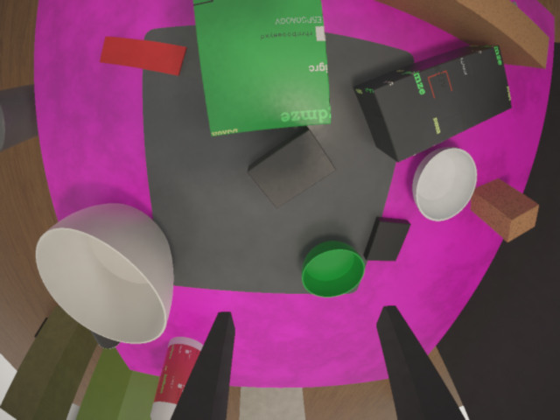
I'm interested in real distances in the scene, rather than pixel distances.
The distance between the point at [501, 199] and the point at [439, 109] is 167 mm.
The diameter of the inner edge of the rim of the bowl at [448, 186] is 84 mm.
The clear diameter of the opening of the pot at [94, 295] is 165 mm.
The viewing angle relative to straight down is 28°.
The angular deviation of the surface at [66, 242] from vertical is 15°.
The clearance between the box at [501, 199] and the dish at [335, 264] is 177 mm.
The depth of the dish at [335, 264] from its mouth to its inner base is 24 mm.
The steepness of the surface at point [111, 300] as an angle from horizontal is 75°.
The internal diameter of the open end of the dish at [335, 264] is 72 mm.
